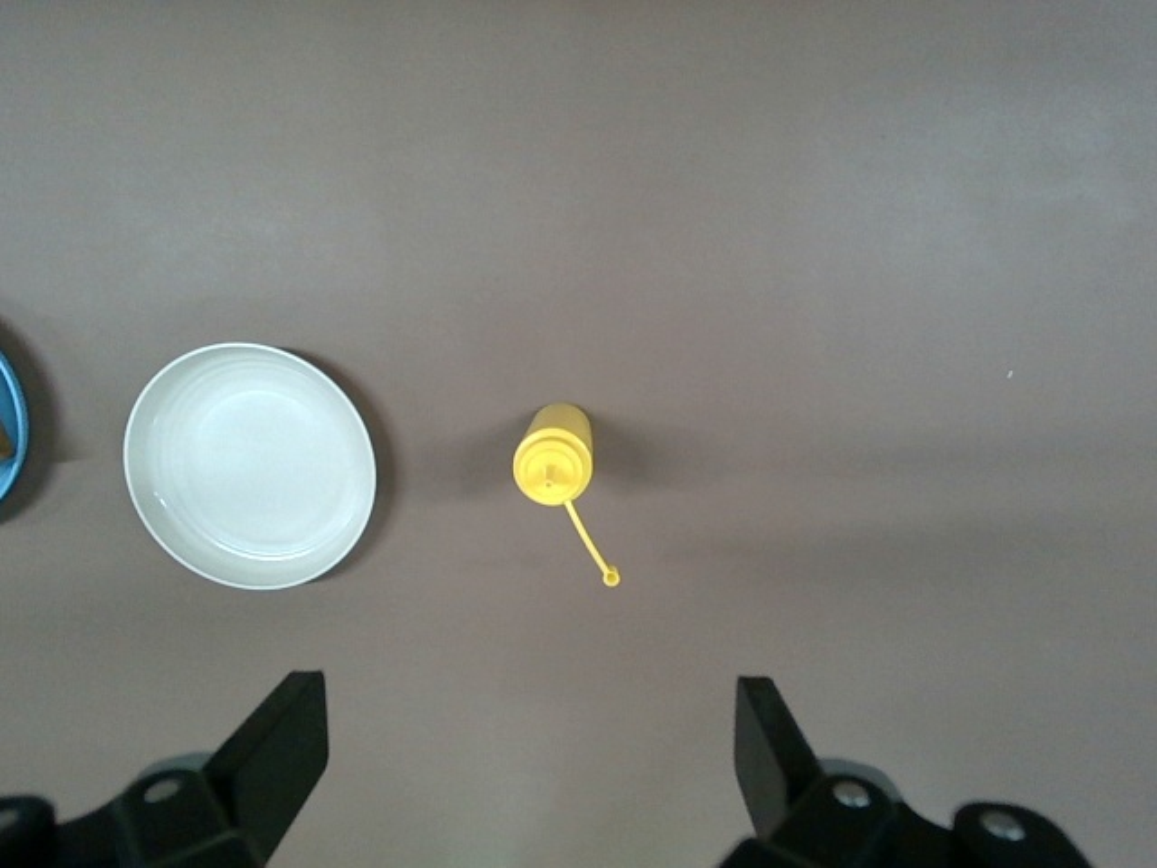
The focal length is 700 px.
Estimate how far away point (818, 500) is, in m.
0.564
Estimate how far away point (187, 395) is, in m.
0.546
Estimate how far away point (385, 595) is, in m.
0.586
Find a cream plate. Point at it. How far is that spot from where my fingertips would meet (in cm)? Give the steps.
Where the fingertips would meet: pixel (536, 691), depth: about 16.4 cm
Cream plate: pixel (250, 478), depth: about 56.3 cm
Forward = object depth - fingertip depth = 56.3 - 16.4 = 39.9 cm
Right of the fingertips: about -25.8 cm
Down from the fingertips: about -2.6 cm
Total distance = sqrt(forward^2 + right^2 + down^2) = sqrt(39.9^2 + (-25.8)^2 + (-2.6)^2) = 47.6 cm
